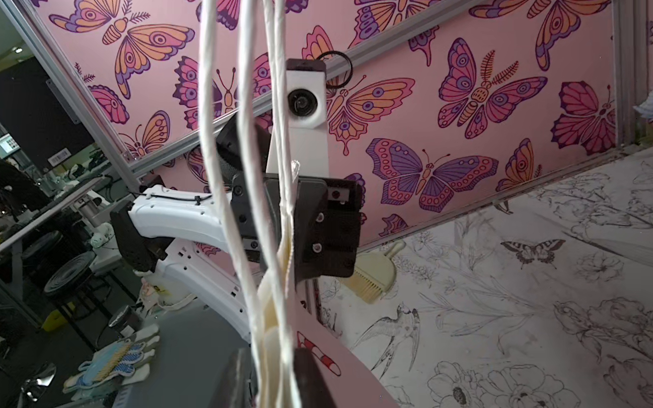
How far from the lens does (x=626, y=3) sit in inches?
26.67

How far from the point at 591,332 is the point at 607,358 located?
3.5cm

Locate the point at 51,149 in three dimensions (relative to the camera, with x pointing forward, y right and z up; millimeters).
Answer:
(703, -667, 122)

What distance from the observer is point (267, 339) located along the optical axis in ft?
0.294

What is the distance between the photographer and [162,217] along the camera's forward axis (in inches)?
15.61

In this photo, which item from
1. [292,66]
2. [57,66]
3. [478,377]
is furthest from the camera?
[57,66]

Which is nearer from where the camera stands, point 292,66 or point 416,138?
point 292,66

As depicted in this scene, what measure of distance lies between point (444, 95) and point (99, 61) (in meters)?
0.719

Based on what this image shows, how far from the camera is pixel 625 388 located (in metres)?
0.485

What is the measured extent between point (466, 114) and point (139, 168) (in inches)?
28.67

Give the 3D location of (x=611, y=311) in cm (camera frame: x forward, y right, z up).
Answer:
(55.4, 38.4, -13.6)

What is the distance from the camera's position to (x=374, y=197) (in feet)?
2.735

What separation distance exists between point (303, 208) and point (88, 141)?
816mm

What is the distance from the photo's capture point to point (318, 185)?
0.771 feet

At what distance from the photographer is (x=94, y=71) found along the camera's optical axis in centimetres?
61.0

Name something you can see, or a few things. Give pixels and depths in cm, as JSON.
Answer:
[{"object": "small brush", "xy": [375, 271], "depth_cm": 76.0}]

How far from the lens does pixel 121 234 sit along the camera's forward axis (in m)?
0.446

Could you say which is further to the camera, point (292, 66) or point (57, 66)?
point (57, 66)
